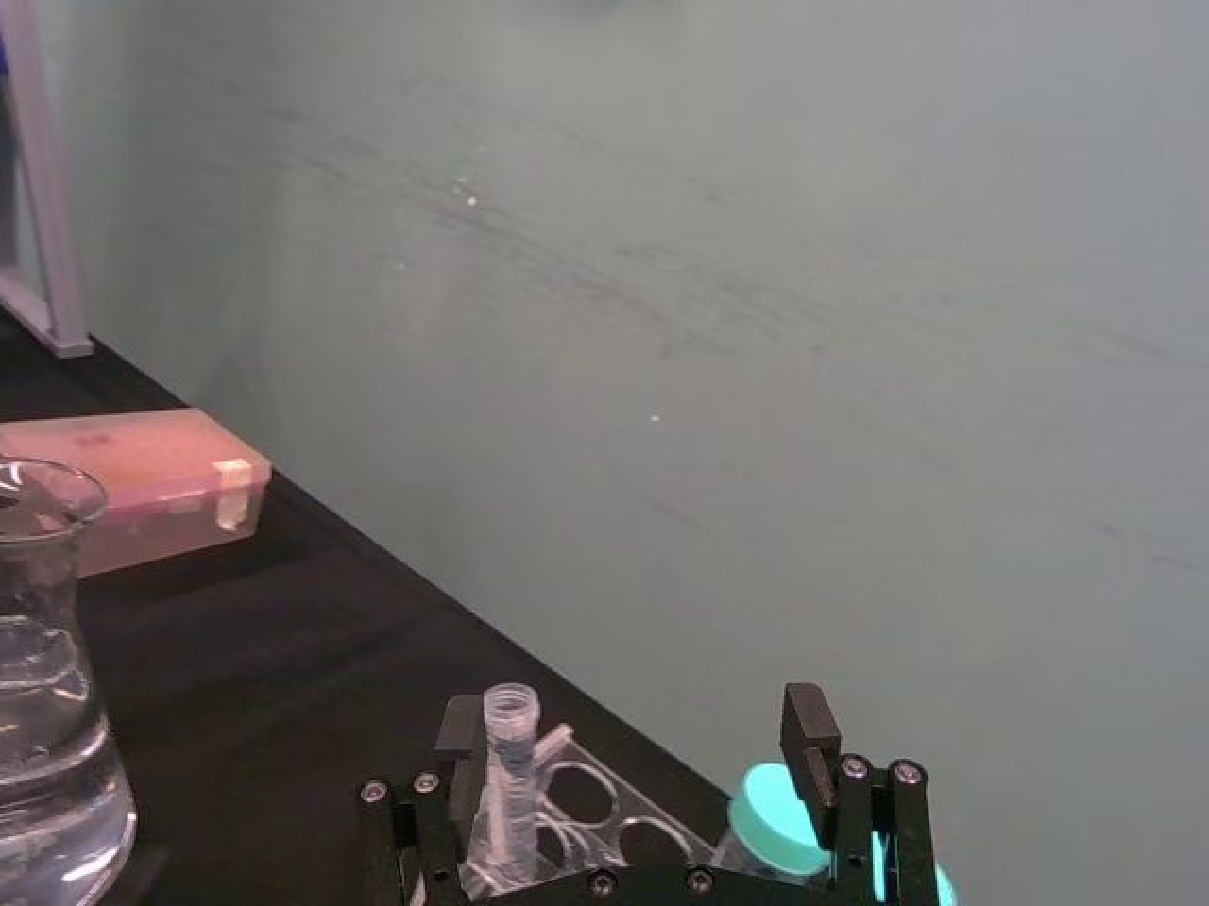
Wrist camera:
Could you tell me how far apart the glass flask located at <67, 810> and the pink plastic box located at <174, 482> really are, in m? 0.22 m
